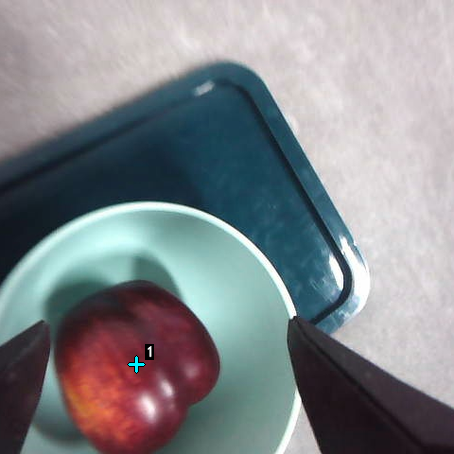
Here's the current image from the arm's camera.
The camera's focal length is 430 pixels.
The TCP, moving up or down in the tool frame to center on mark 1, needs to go 3.2 cm down.
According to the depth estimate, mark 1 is 15.9 cm from the camera.
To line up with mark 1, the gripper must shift left.
